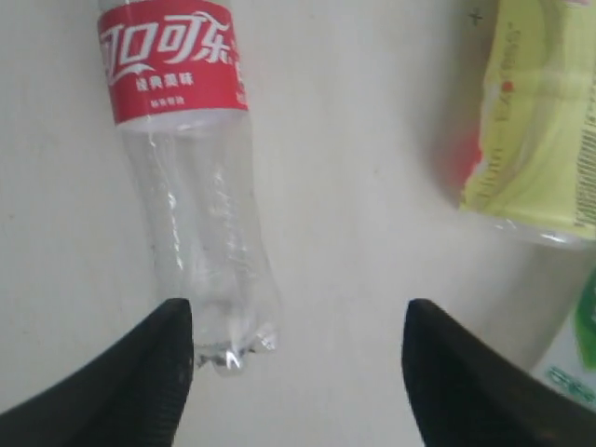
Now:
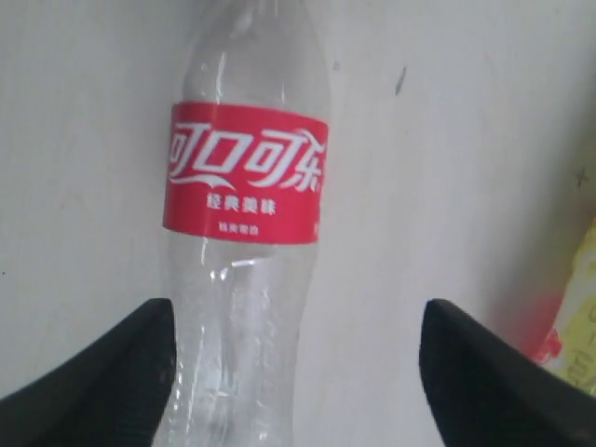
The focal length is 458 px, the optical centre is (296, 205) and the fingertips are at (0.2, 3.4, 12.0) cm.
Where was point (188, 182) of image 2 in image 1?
[120, 76]
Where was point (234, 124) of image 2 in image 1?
[141, 17]
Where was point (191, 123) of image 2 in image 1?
[109, 29]
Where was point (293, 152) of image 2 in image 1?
[196, 30]
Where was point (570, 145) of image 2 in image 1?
out of view
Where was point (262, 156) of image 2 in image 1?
[169, 38]
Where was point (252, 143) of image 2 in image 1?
[159, 29]
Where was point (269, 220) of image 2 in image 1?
[190, 89]
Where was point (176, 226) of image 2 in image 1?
[123, 118]
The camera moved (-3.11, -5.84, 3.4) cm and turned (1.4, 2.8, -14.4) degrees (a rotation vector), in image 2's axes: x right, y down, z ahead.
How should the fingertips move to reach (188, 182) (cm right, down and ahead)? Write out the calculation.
Match in image 1: (120, 76)
Lens distortion: small
Corrected for the turn = (120, 76) rotated by (-1.4, -2.8, 14.4) degrees = (132, 43)
Disparity in y = 43 - 182 = -139 px
Pixels from centre = 43 - 205 = -162 px
Depth = (focal length · move down - pixels from centre · move ahead) / disparity = (458 · (-5.84) - (-162) · 3.4) / (-139) = (-2674.72 - (-550.8)) / (-139) = -2123.92 / (-139) = 15.3 cm
Right of the camera = (x - centre x) · depth / focal length = (188 - 296) · 15.3 / 458 = -3.6 cm
Down from the camera = (y - centre y) · depth / focal length = (182 - 205) · 15.3 / 458 = -0.8 cm
Offset = (right, down, depth) - fingertips = (-3.6, -0.8, 15.3) - (0.2, 3.4, 12.0) = (-3.8, -4.2, 3.3) cm
Between the fingers? no
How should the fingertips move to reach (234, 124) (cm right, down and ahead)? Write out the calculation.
Match in image 1: (141, 17)
Lens distortion: small
Corrected for the turn = (141, 17) rotated by (-1.4, -2.8, 14.4) degrees = (169, -8)
Disparity in y = -8 - 124 = -132 px
Pixels from centre = -8 - 205 = -213 px
Depth = (focal length · move down - pixels from centre · move ahead) / disparity = (458 · (-5.84) - (-213) · 3.4) / (-132) = (-2674.72 - (-724.2)) / (-132) = -1950.52 / (-132) = 14.8 cm
Right of the camera = (x - centre x) · depth / focal length = (234 - 296) · 14.8 / 458 = -2.0 cm
Down from the camera = (y - centre y) · depth / focal length = (124 - 205) · 14.8 / 458 = -2.6 cm
Offset = (right, down, depth) - fingertips = (-2.0, -2.6, 14.8) - (0.2, 3.4, 12.0) = (-2.2, -6.0, 2.8) cm
Between the fingers? no
